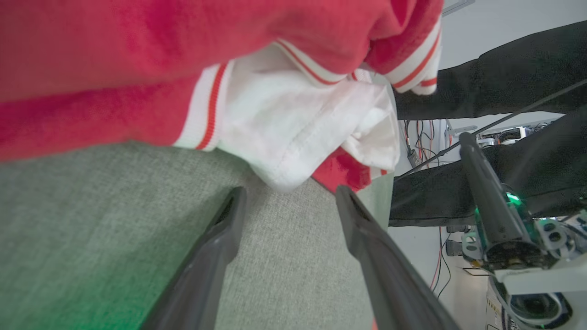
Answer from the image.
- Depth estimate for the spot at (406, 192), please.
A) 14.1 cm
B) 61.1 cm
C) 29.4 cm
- B
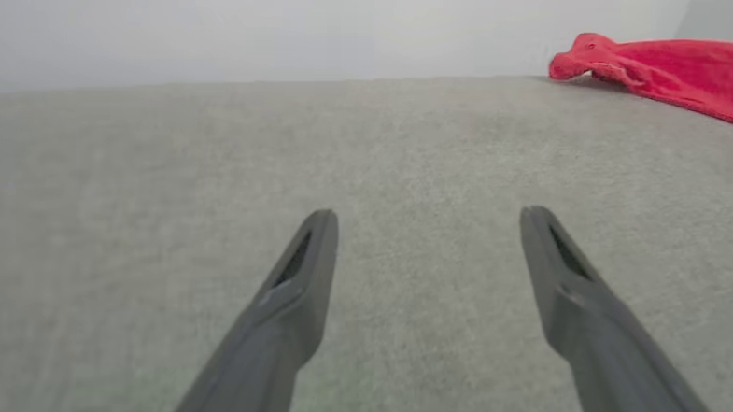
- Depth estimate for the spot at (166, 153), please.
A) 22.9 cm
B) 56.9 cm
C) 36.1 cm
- A
